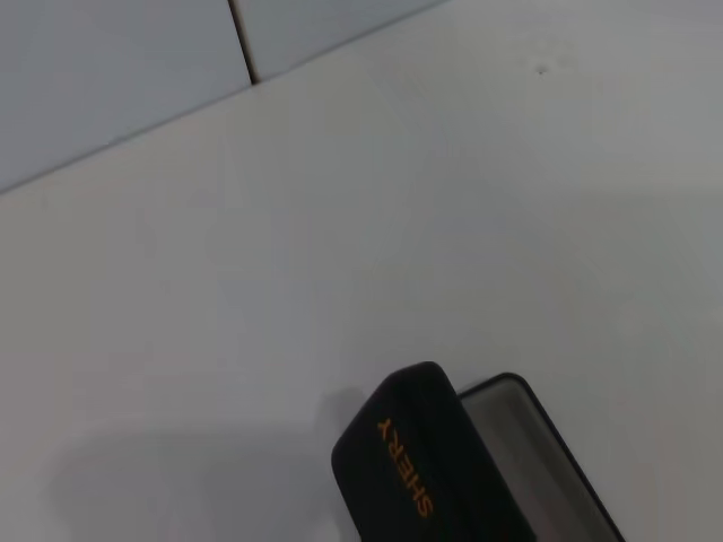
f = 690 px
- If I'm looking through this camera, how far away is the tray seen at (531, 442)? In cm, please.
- About 26.8 cm.
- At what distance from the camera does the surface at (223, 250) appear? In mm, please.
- About 319 mm from the camera.
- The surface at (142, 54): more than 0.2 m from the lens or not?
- yes
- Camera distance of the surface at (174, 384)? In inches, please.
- Close to 11.4 in.
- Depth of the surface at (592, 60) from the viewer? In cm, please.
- Looks like 35.9 cm.
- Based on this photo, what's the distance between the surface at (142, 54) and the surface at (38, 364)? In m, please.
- That's roughly 0.147 m.
